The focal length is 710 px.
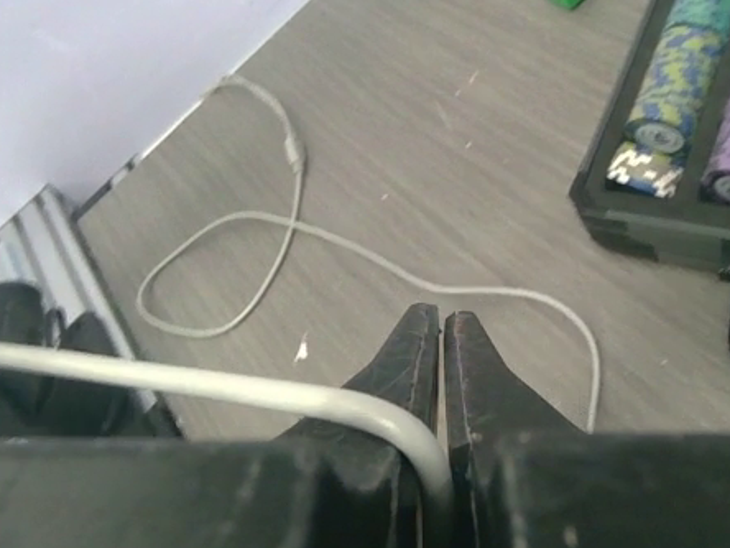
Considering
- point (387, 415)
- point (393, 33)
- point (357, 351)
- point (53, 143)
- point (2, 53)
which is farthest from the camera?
point (53, 143)

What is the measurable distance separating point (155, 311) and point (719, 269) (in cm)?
42.8

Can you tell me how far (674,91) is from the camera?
1.196 feet

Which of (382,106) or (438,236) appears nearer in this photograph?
(438,236)

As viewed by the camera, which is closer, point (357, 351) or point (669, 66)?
point (669, 66)

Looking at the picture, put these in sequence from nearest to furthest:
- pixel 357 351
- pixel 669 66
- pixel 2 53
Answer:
pixel 669 66 < pixel 357 351 < pixel 2 53

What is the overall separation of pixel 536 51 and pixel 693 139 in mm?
192

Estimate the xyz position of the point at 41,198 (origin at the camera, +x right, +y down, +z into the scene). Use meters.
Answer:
(-0.328, -0.079, 0.770)

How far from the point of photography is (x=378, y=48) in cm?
61.8

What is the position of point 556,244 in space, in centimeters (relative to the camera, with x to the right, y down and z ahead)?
(12.0, -1.9, 43.6)

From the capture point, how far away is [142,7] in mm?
720

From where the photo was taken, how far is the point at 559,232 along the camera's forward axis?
43.9cm

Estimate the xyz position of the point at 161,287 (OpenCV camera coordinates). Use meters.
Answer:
(-0.164, 0.010, 0.608)

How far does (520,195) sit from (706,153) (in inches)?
5.35

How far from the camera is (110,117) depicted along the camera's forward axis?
2.522 feet

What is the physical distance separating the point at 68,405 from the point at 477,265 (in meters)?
0.29

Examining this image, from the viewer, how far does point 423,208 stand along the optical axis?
0.51m

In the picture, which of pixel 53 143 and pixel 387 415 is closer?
pixel 387 415

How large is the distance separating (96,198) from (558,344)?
0.53m

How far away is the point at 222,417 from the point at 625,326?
279 millimetres

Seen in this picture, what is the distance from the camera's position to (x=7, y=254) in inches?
29.49

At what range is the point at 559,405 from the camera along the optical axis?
388 millimetres

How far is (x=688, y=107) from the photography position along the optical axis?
14.22 inches
